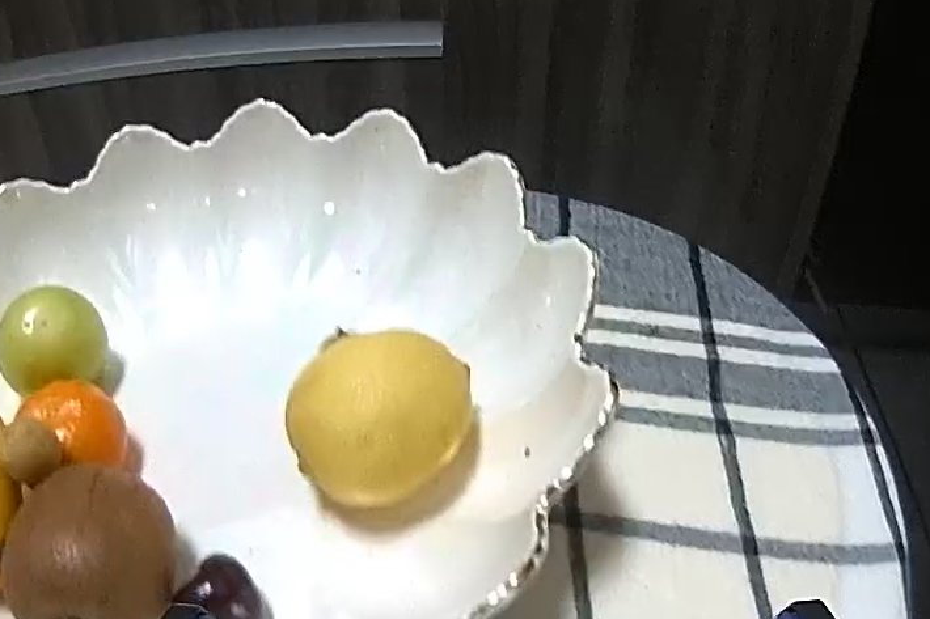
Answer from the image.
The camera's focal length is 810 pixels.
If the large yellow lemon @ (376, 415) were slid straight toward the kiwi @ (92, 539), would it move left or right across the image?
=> left
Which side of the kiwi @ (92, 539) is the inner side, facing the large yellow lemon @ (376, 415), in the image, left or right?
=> right
